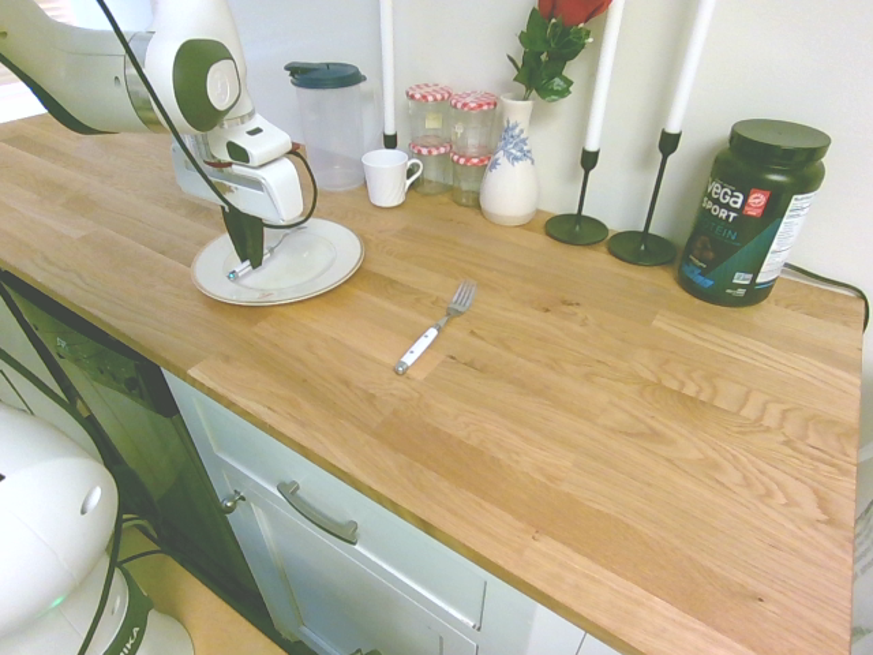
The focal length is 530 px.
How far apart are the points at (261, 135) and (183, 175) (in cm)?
16.1
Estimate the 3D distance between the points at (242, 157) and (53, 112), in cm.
17.8
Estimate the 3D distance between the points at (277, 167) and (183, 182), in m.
0.18
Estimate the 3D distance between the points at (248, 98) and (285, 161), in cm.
8.2
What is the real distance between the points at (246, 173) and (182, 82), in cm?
15.2
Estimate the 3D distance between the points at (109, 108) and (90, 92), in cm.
1.9
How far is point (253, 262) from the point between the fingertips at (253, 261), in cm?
1.9
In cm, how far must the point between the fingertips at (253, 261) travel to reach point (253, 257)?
2.5
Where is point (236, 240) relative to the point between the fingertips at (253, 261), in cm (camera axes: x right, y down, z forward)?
-1.4, -2.6, -2.7
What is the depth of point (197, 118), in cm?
52.5
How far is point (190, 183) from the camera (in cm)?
72.2
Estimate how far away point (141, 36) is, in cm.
50.4
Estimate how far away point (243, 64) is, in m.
0.61
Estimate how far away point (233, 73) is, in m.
0.56
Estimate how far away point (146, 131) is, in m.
0.55
